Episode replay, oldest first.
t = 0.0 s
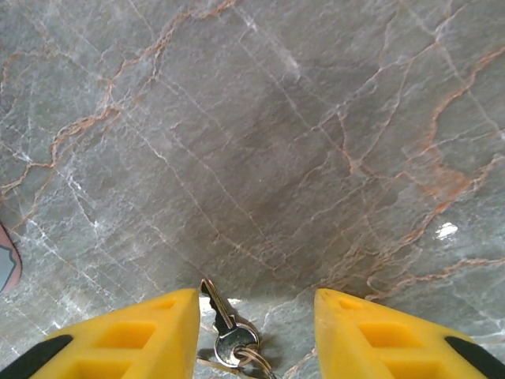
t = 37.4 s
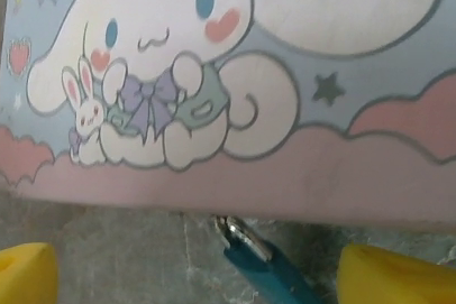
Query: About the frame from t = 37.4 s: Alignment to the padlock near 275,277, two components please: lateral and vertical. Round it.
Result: Right: 1 inch; down: 1 inch
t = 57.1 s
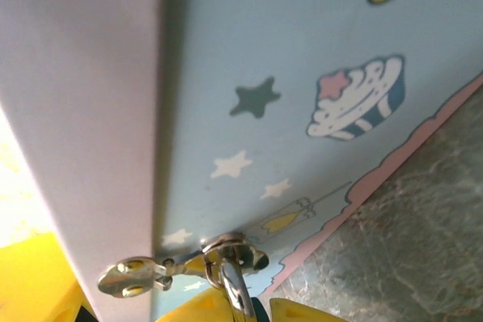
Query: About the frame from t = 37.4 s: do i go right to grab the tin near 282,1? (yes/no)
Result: Yes
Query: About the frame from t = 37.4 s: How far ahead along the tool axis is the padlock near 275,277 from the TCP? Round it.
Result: Approx. 1 inch
